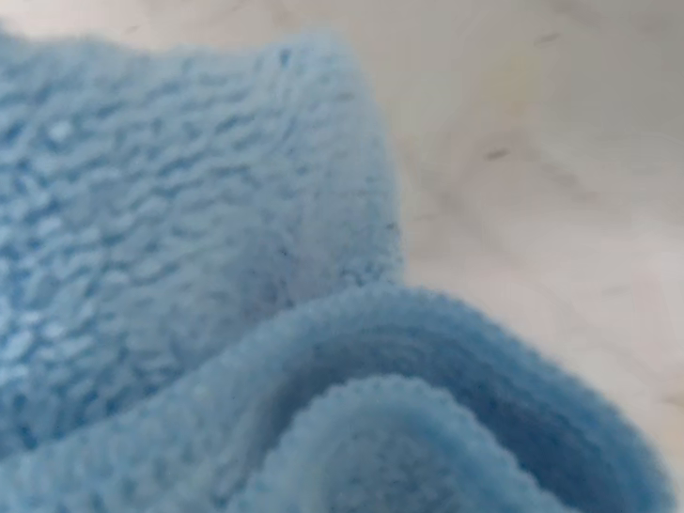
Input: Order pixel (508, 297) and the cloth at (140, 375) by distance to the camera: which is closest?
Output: That's the cloth at (140, 375).
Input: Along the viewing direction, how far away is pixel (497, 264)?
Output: 16.4 cm.
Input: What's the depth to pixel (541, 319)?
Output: Estimated at 16.6 cm.
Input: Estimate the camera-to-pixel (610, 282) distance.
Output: The camera is 16.2 cm from pixel (610, 282).
